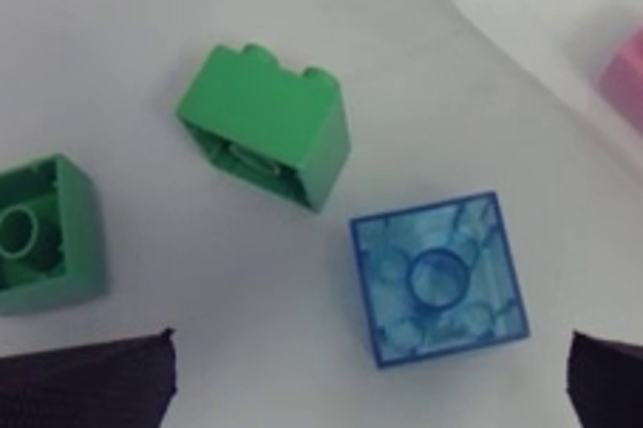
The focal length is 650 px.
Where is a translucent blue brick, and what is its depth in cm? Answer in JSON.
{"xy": [434, 250], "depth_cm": 13.2}
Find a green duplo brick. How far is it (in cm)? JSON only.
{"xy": [29, 219], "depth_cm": 14.1}
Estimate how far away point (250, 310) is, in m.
0.150
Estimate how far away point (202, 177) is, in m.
0.161
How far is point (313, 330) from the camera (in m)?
0.148
